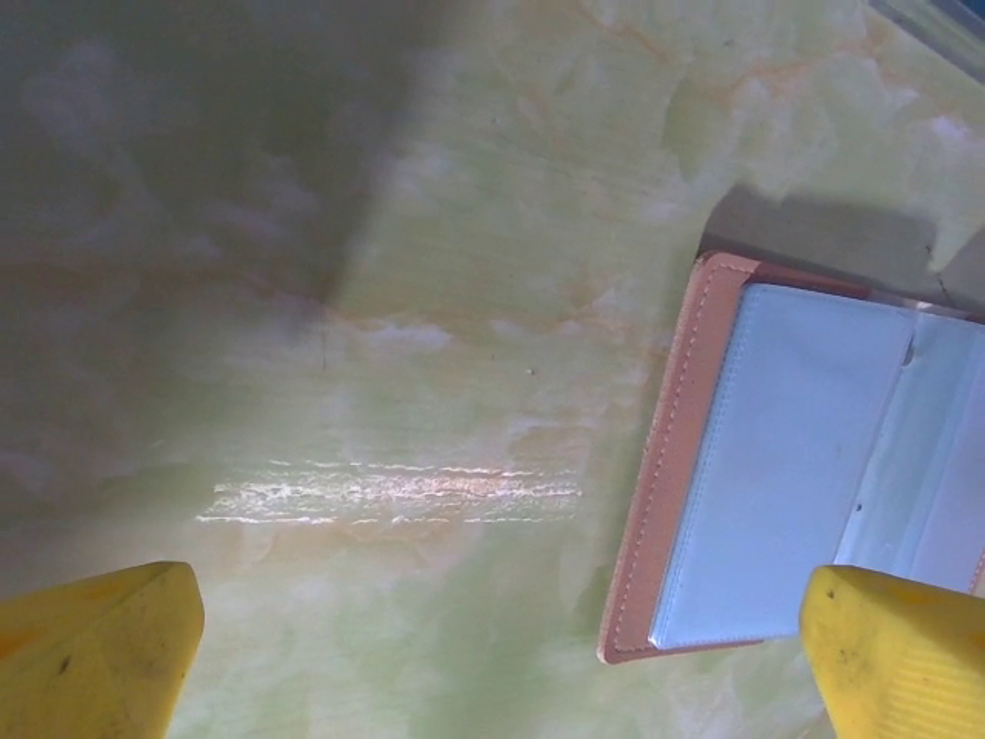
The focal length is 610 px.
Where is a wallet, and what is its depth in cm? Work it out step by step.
Location: (816, 439)
Endpoints: (782, 636), (868, 289)
Size in the image = √((868 − 782)² + (636 − 289)²) = 357 px
Real size ≈ 9.7 cm
Distance from the camera = focal length × real size ÷ size in the image = 610 × 9.7 ÷ 357 = 16.6 cm
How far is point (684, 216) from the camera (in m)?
0.13
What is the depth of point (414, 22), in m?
0.10
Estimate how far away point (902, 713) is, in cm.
7.3
